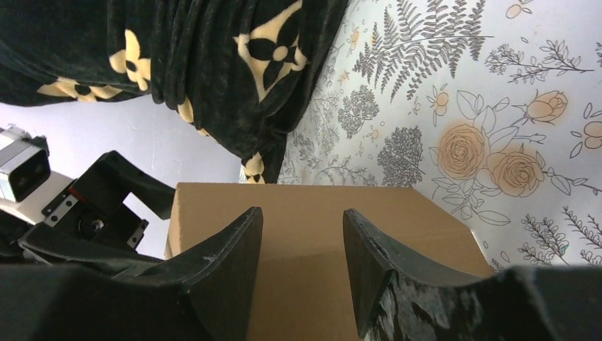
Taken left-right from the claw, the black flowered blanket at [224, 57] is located 0.109 m left.
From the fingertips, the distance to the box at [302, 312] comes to 0.046 m.
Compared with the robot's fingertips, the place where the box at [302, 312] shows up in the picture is lower.
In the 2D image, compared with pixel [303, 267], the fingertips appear higher.
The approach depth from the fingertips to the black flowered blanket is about 0.313 m.
